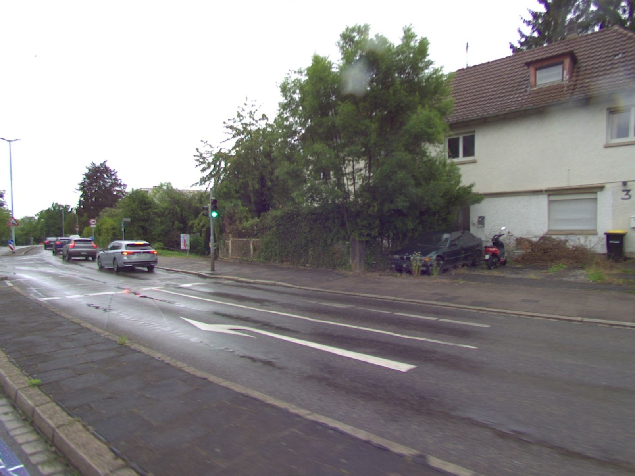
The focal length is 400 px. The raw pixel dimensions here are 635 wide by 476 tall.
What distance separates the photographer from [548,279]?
37.9 feet

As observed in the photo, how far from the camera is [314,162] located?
13608mm

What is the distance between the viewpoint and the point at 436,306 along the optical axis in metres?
9.29

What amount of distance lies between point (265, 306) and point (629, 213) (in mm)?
14572

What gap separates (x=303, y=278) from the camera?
13.8 m

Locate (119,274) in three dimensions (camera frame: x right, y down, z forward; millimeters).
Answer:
(-8928, 1599, 17407)

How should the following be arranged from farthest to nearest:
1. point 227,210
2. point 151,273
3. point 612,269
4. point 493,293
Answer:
point 227,210
point 151,273
point 612,269
point 493,293

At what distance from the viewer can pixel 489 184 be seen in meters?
17.0

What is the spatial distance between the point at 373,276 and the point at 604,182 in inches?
350

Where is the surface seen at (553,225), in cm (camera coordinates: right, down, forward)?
(908, -45, 1578)

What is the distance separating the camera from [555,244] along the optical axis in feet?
49.6

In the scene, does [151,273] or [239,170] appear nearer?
[151,273]

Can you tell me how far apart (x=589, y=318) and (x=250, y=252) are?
15232 mm

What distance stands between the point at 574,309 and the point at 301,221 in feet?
34.9

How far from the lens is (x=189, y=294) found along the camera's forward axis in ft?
36.3

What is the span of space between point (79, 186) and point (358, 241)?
7483 centimetres

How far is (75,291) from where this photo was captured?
1213 centimetres

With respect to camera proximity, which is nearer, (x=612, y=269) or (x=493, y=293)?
(x=493, y=293)

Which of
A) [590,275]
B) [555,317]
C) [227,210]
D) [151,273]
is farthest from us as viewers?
[227,210]

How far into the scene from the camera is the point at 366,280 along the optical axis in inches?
518

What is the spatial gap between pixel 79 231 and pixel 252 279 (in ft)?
256

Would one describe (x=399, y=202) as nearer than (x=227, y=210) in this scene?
Yes

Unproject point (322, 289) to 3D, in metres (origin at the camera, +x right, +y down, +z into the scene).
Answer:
(0.15, 1.49, 11.81)
